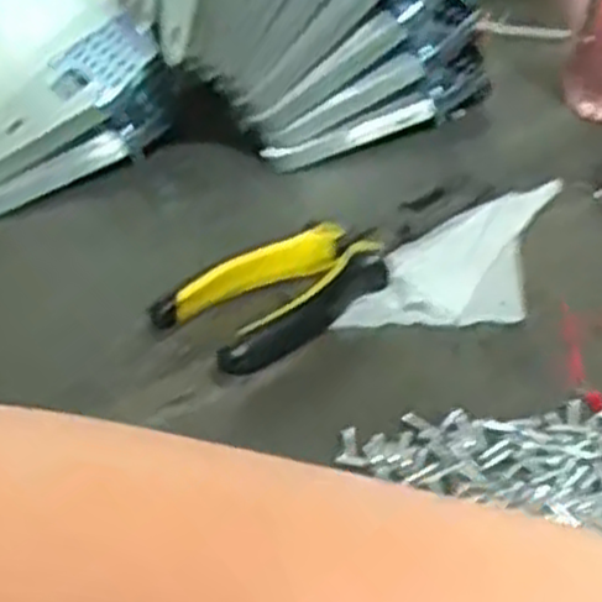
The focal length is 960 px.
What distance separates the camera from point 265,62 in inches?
20.96

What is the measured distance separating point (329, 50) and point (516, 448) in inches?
10.55

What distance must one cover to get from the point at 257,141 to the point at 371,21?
0.090 metres

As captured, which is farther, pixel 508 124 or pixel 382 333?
pixel 508 124

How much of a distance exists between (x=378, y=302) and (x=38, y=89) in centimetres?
25.6

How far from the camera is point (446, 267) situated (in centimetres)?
44.6

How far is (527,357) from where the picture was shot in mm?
404

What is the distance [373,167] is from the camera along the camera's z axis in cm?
55.6

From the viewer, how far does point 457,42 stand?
21.84 inches

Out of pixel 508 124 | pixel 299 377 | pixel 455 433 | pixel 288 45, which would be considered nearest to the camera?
pixel 455 433

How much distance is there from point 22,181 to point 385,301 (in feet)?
0.726

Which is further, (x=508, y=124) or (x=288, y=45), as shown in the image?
(x=508, y=124)

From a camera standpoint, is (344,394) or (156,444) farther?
(344,394)

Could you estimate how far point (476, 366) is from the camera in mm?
400

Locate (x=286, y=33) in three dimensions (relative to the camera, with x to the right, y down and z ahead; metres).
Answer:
(-0.007, -0.142, 0.528)

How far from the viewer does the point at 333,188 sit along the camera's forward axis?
55.1 centimetres

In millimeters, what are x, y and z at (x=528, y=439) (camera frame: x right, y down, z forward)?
(87, 53, 360)

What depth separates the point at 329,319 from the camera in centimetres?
43.0

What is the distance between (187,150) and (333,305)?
0.593ft

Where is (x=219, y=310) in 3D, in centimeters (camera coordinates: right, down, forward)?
(-3.7, 0.5, 44.7)

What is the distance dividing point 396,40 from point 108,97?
163 millimetres

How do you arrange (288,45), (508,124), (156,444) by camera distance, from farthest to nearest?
(508,124) → (288,45) → (156,444)

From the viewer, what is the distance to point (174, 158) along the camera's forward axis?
56.8 centimetres
